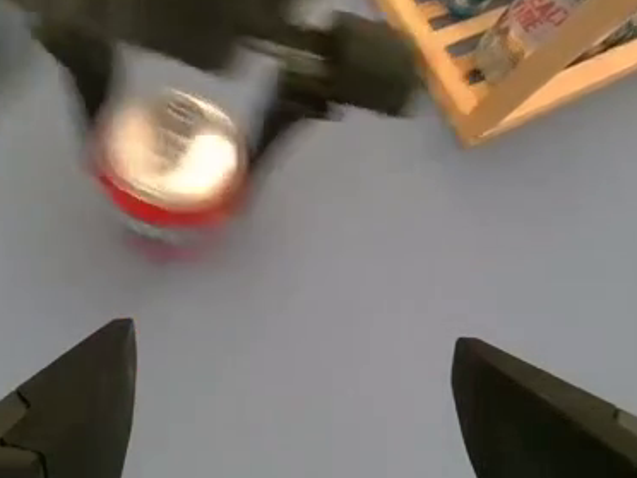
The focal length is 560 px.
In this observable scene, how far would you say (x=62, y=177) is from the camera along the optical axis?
1.109 ft

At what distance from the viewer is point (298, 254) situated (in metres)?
0.371

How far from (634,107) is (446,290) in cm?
26.3

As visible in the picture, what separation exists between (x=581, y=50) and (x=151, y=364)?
0.308 metres

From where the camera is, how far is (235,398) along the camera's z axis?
12.91 inches

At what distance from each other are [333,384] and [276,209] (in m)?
0.120

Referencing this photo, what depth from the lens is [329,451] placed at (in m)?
0.335

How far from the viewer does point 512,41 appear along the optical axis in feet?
1.414

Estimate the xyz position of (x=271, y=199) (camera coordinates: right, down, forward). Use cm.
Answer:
(-3.3, -2.6, 37.9)

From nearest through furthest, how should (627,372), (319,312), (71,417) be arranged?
(71,417), (319,312), (627,372)

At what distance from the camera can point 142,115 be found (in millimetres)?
249

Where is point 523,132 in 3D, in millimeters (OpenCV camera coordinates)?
(160, -83, 467)

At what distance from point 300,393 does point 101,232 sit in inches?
6.21

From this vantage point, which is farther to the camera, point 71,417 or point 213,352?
point 213,352

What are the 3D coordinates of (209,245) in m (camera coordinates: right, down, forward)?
(-0.070, 0.005, 0.354)

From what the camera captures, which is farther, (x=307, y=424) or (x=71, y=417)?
(x=307, y=424)

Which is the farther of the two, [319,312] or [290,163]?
[290,163]

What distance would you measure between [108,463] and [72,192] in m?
0.296

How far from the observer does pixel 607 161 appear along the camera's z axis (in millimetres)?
484

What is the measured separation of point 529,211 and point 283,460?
0.262m

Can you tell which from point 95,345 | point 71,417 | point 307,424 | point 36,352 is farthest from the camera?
point 307,424

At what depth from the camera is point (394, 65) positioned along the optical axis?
224 mm

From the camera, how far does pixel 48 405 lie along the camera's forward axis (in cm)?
6.1
